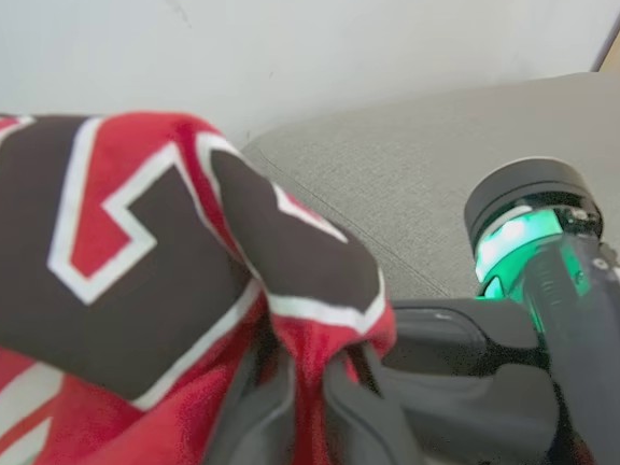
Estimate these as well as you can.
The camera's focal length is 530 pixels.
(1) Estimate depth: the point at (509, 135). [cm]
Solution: It's roughly 69.5 cm from the lens.
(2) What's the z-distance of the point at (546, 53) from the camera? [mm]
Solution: Depth: 1358 mm.
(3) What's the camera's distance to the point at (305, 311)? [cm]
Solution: I'd estimate 8.8 cm.
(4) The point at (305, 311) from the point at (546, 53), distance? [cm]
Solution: That's roughly 147.5 cm.
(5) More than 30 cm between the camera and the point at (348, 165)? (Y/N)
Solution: Y
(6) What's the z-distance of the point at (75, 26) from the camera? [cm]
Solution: 55.7 cm, roughly.
